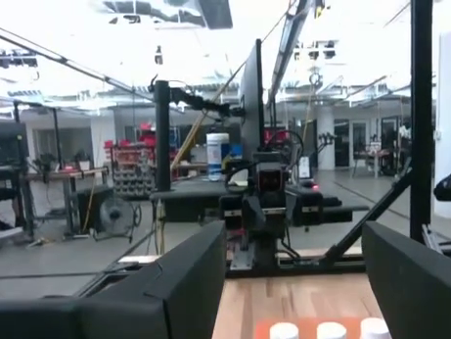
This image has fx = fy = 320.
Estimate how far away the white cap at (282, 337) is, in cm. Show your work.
Physical span: about 3.5 cm
Edges: (270, 337), (298, 337)
Apparent span = 298 - 270 = 28 px
Depth = focal length * physical span / apparent span = 320 * 3.5 / 28 = 40.0 cm
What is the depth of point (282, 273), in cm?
73.4
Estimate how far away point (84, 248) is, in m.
3.556
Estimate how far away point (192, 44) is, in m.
4.490
